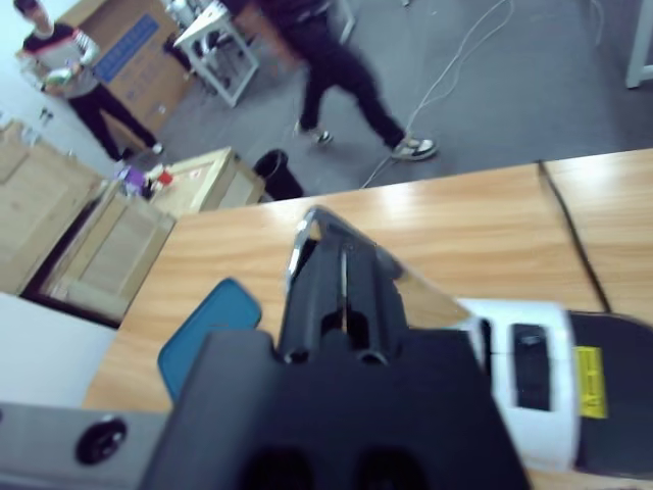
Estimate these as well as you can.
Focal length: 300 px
Need depth of point (543,475) from the camera. [centimetres] Round it. Digits only.
30

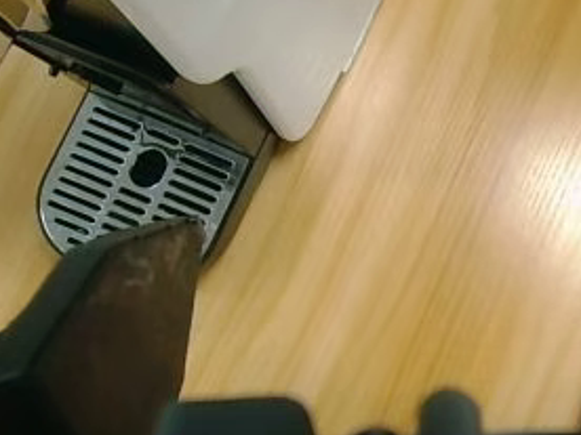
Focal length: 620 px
Need depth of point (342,341) from the camera. [centimetres] Round it. Digits only.
31

